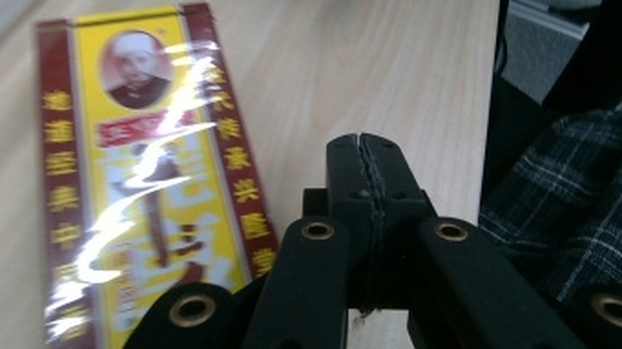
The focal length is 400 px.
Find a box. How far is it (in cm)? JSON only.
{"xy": [155, 220], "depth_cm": 10.9}
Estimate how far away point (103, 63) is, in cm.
13.0
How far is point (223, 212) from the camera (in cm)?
11.3
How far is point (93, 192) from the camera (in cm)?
11.0
